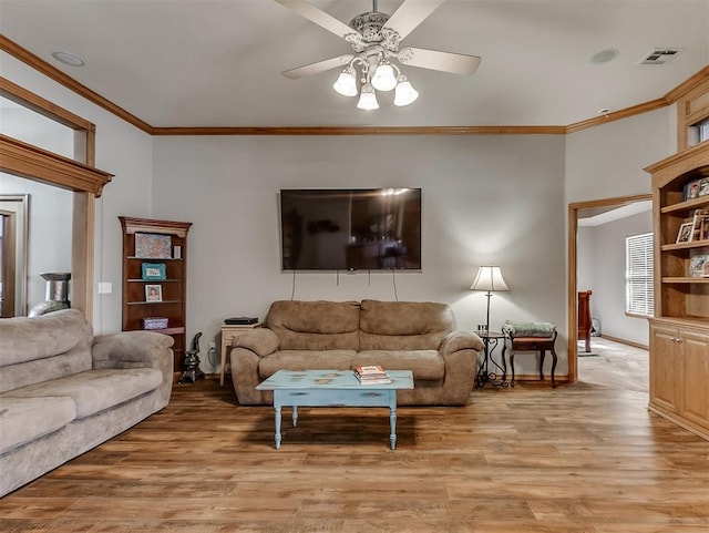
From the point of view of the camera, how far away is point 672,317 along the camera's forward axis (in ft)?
11.5

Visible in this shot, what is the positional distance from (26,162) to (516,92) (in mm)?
4179

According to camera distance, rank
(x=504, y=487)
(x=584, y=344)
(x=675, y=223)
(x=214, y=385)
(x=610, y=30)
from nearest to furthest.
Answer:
(x=504, y=487), (x=610, y=30), (x=675, y=223), (x=214, y=385), (x=584, y=344)

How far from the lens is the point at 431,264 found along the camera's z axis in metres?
4.72

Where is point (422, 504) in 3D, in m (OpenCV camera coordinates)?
(0.35, 1.24, 2.11)

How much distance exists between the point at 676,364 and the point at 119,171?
549 centimetres

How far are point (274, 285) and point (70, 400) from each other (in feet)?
8.16

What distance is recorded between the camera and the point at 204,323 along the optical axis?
4.80 meters

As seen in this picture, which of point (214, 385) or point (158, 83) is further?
point (214, 385)

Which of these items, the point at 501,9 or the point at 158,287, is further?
the point at 158,287

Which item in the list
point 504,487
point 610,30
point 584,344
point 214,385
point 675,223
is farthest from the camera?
point 584,344

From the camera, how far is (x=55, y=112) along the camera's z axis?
3.52 meters

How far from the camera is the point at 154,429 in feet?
10.4

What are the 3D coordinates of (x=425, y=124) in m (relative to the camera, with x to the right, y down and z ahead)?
(0.81, -1.60, 4.58)

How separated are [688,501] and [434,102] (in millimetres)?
3537

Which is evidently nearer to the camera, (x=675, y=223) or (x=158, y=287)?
(x=675, y=223)

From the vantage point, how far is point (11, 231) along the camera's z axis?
4.40 metres

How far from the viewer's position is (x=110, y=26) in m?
2.83

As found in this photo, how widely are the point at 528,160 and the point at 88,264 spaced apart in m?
4.78

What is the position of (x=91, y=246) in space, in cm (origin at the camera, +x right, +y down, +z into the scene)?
(-252, -19, 388)

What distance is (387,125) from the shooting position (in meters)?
4.62

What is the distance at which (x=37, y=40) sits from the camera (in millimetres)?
3010

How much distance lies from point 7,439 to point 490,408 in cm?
341
